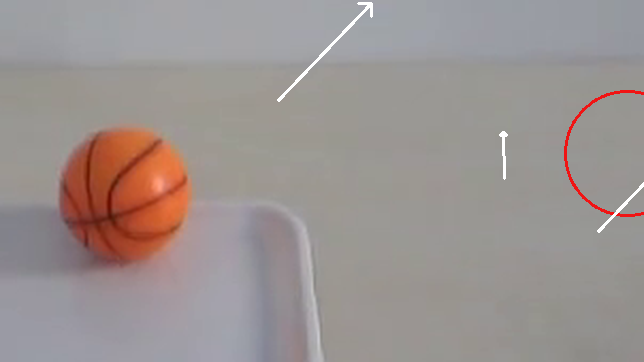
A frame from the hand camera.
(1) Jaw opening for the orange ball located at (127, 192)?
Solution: 2.3 in
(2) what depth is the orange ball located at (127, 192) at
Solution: 17.9 in
